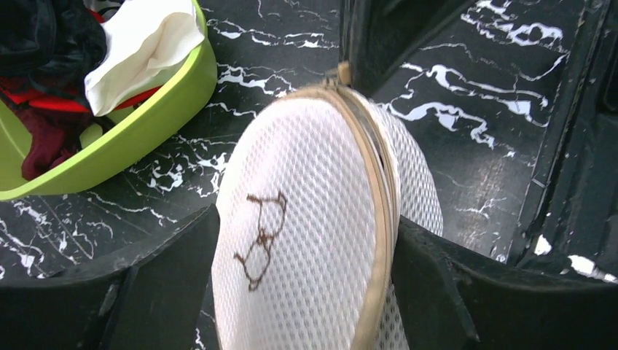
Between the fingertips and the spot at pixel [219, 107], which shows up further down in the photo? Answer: the fingertips
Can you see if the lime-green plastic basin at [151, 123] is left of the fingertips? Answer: yes
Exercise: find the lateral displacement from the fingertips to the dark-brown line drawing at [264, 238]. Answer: left: 0.017 meters
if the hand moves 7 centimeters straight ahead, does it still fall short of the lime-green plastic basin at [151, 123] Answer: yes
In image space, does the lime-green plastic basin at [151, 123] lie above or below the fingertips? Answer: above
